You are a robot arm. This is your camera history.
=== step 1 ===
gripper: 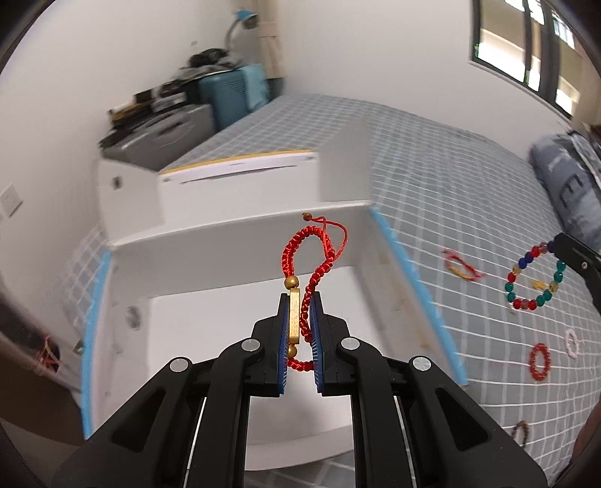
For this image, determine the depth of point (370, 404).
about 48 millimetres
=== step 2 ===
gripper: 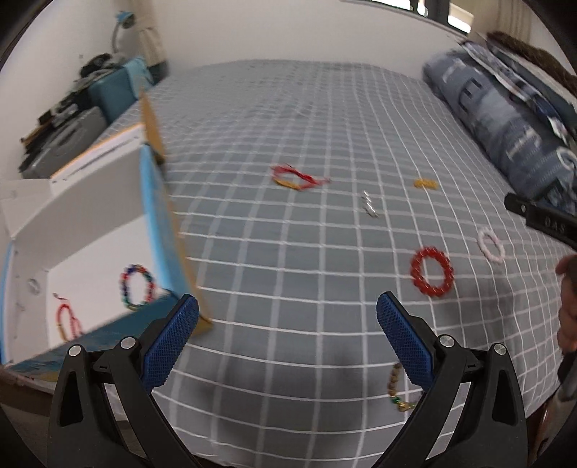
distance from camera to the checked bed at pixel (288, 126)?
about 511 millimetres
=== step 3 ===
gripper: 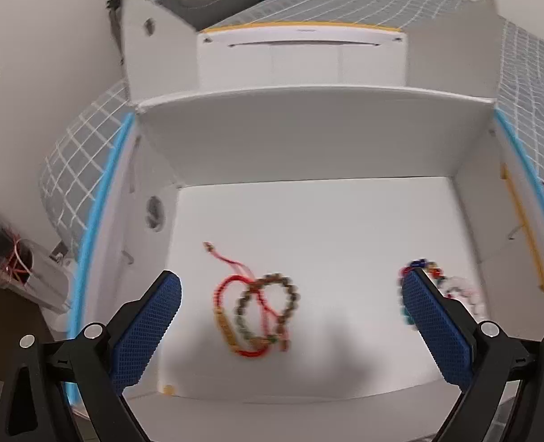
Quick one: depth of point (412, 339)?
about 209 millimetres
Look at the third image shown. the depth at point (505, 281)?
about 185 millimetres
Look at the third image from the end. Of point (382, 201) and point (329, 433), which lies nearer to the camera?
point (329, 433)
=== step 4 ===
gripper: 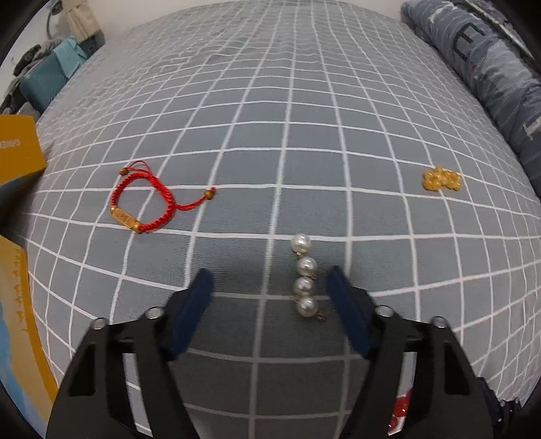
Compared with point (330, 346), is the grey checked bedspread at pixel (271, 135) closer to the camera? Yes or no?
no
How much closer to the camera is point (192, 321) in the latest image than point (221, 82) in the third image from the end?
675 millimetres
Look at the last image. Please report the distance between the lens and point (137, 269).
about 116 millimetres
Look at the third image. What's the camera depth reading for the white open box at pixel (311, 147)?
about 248 millimetres
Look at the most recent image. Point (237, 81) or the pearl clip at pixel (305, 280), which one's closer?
the pearl clip at pixel (305, 280)
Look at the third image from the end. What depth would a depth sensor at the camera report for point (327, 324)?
about 225 millimetres
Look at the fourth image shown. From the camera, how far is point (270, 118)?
about 179 millimetres
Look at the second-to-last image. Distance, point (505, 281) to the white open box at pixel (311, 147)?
about 231 millimetres
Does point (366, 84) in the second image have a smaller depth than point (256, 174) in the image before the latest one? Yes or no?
no
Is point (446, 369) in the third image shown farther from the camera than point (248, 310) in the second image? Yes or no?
no
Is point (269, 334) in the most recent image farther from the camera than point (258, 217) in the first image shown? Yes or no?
no
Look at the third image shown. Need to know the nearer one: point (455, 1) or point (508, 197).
point (508, 197)
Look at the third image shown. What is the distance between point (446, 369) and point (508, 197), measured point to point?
about 205 millimetres
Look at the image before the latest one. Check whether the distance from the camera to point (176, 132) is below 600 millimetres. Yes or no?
yes
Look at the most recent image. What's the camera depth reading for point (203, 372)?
about 88 millimetres
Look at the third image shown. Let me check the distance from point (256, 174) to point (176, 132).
about 95 millimetres
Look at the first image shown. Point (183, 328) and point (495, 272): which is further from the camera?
point (495, 272)
